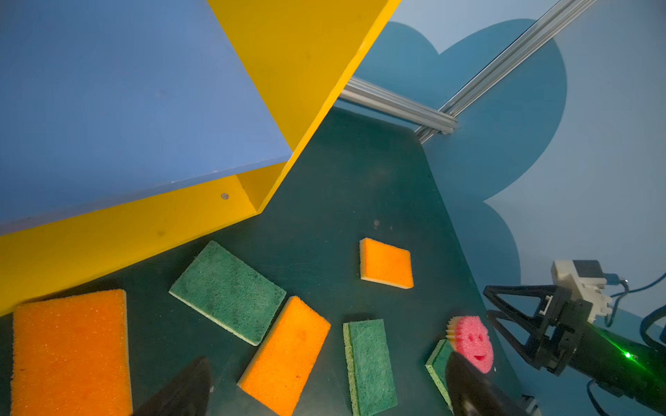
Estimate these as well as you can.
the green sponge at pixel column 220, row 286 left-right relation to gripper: left
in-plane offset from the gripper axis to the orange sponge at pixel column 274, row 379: 6.1 centimetres to the left; 17.9 centimetres down
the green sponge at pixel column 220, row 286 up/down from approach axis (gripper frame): 9.1 centimetres down
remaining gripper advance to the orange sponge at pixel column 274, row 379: 11.2 centimetres
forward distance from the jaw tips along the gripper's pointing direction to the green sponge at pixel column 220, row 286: 15.9 centimetres
